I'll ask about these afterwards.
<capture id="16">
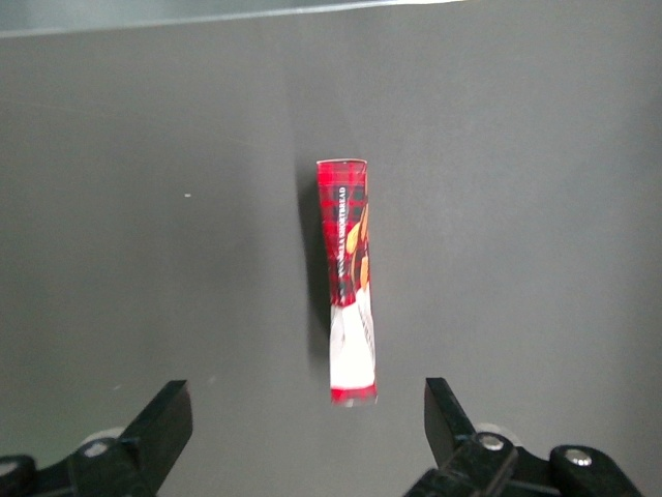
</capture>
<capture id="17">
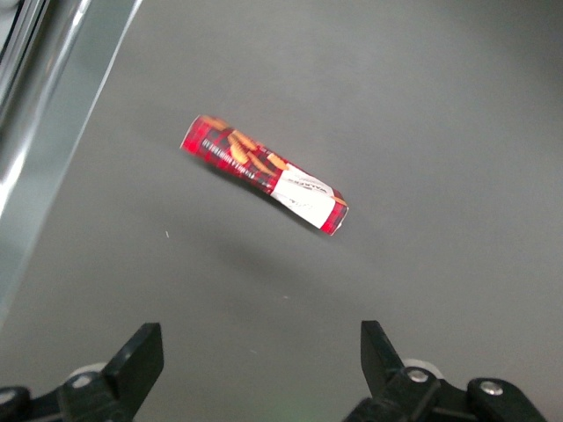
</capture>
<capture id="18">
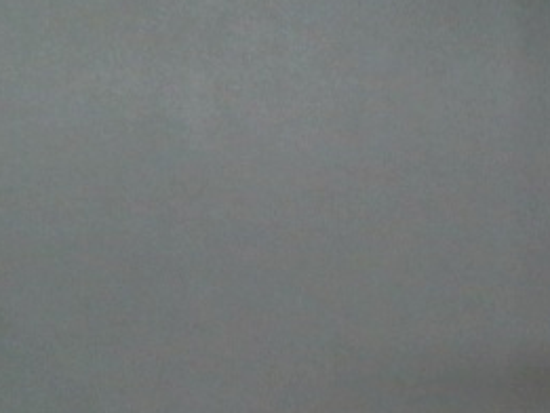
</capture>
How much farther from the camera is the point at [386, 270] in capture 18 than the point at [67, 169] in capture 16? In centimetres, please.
12.3 cm
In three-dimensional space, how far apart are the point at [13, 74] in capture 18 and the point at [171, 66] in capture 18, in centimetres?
10.8 cm
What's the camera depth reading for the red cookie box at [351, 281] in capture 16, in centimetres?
34.0 cm
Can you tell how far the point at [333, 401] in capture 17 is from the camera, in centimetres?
59.3 cm
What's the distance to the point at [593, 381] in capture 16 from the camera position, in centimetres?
45.4 cm
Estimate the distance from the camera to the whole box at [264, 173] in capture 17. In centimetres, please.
40.9 cm
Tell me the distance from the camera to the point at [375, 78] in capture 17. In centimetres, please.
47.6 cm
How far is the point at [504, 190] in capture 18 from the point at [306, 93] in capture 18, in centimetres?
14.8 cm
